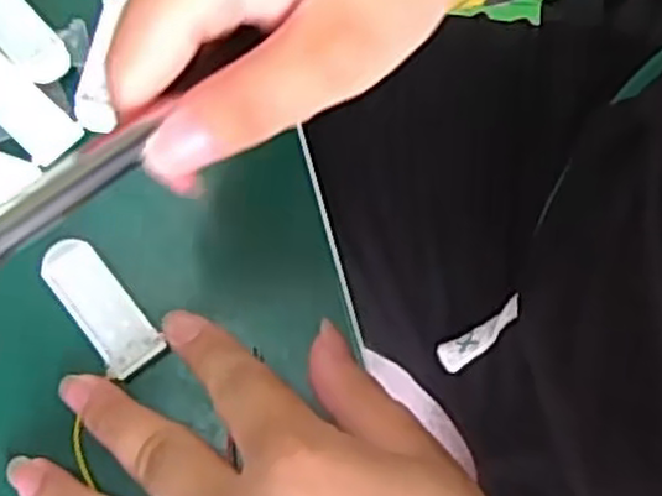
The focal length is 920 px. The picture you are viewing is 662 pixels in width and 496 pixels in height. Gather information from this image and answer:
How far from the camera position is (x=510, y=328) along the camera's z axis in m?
0.471

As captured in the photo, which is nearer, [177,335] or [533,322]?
[177,335]

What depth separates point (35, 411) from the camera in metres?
0.321

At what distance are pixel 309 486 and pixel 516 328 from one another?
0.787 feet

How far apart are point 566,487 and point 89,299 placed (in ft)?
0.820

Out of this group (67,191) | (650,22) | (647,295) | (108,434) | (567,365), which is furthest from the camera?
(650,22)

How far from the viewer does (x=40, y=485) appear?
0.305 m

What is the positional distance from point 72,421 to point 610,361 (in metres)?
0.216

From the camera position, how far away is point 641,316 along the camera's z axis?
1.174ft

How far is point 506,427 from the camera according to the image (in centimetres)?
48.1

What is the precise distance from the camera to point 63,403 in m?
0.323

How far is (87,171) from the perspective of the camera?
26.0 cm

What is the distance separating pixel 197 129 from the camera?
26.9 cm

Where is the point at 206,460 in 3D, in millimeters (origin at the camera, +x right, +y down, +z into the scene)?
(-38, 65, 281)

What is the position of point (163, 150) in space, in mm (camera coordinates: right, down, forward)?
(-49, -29, 272)

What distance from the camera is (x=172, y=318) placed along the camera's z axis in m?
0.330

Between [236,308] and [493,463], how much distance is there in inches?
8.70

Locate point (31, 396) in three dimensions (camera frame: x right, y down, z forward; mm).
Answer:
(-104, 52, 323)

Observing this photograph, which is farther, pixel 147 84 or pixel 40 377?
pixel 40 377

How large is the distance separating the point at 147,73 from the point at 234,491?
12.2 centimetres

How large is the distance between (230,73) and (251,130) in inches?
0.69

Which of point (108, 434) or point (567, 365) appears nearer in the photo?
point (108, 434)

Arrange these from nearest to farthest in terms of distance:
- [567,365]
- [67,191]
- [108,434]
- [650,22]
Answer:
[67,191] → [108,434] → [567,365] → [650,22]
